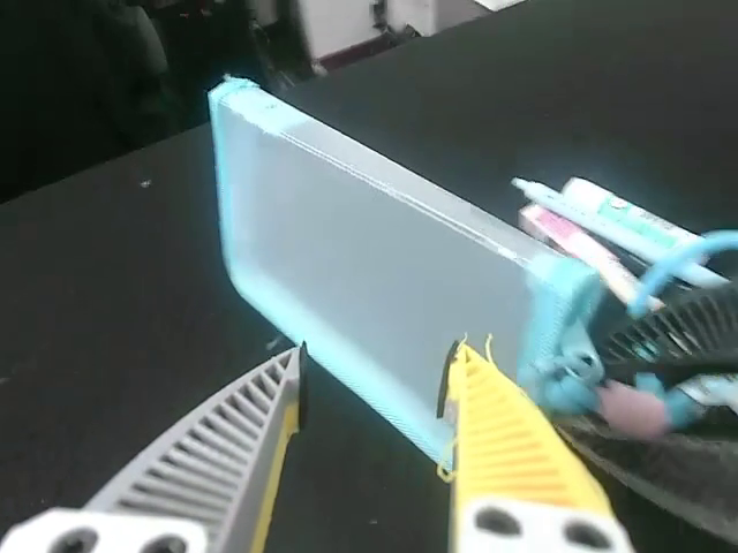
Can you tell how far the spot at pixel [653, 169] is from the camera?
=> 355 mm
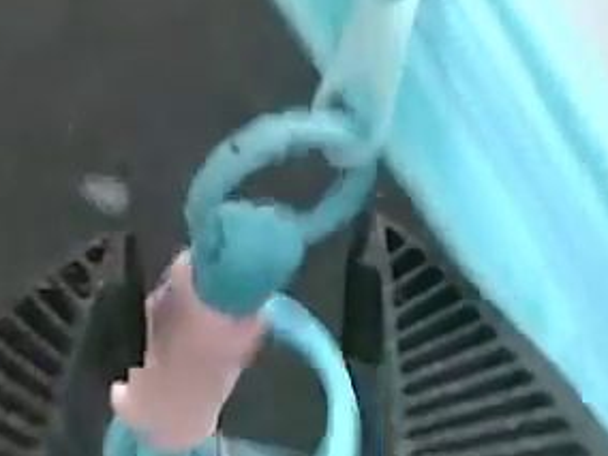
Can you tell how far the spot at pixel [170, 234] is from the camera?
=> 260 mm
